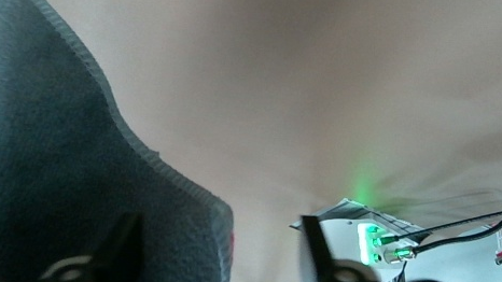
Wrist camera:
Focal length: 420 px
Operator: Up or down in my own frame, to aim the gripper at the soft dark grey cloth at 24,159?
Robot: up
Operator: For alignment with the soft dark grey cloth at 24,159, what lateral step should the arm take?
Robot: 79 millimeters to the left
